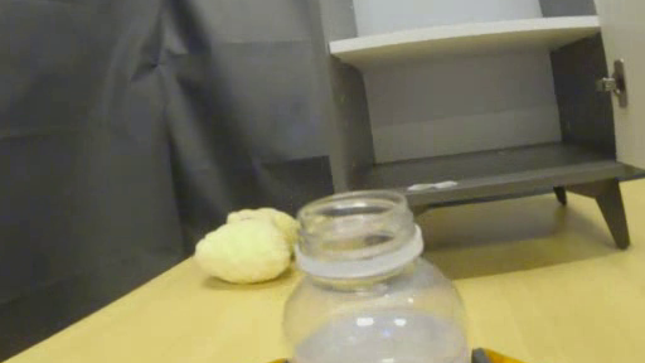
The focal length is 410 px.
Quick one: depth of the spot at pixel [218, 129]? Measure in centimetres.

118.6 centimetres.

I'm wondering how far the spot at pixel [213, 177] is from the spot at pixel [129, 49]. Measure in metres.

0.554 metres.

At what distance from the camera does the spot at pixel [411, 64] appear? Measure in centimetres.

66.5 centimetres.

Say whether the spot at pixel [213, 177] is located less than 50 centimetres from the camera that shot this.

No.

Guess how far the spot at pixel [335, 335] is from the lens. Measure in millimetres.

118 millimetres.

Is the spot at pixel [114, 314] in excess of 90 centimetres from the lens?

No.

